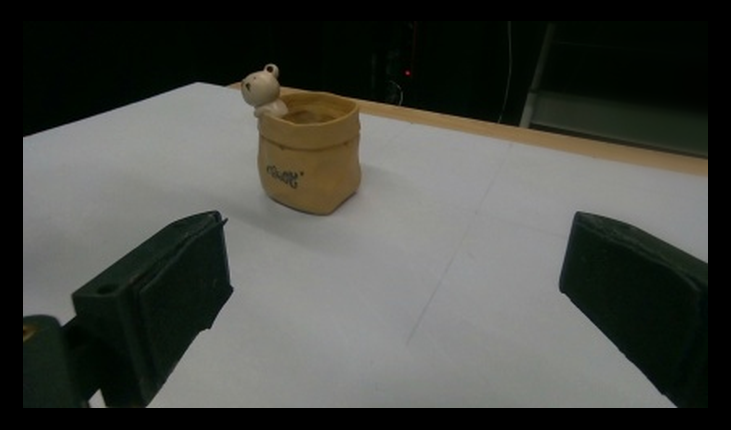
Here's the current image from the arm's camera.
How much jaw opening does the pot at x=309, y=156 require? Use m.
~0.078 metres.
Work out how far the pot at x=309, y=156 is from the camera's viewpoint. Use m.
~0.249 metres.
